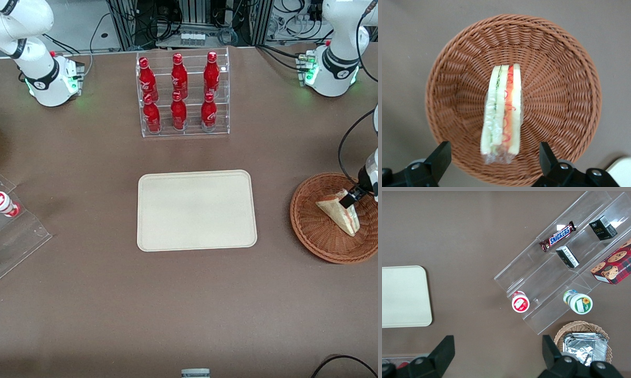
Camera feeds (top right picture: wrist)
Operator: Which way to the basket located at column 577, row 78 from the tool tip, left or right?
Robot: right
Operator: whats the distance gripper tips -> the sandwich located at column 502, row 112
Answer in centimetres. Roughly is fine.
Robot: 5 cm
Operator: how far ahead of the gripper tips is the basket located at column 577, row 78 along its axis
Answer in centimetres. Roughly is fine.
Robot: 11 cm
